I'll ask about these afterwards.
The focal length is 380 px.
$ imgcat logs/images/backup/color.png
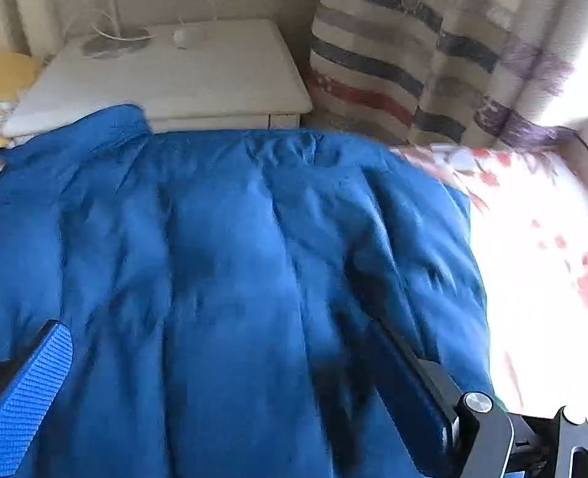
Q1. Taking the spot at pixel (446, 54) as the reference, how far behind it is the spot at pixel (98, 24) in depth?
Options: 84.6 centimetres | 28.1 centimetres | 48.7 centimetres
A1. 28.1 centimetres

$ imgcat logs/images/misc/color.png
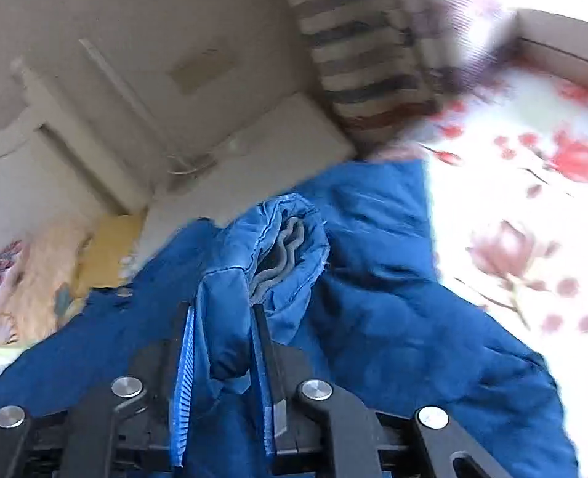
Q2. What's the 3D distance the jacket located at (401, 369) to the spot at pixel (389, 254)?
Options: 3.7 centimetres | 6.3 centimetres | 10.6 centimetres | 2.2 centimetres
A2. 6.3 centimetres

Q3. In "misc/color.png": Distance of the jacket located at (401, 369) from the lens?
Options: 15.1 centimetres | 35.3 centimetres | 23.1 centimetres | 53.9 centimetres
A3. 15.1 centimetres

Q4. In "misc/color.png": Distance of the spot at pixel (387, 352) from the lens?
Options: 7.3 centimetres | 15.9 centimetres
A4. 15.9 centimetres

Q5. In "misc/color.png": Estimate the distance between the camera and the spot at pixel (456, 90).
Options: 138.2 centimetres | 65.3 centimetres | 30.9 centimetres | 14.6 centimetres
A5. 30.9 centimetres

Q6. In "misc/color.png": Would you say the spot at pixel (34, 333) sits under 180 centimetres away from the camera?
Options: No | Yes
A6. Yes

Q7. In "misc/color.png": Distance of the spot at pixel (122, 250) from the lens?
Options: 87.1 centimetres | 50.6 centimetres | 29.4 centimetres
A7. 87.1 centimetres

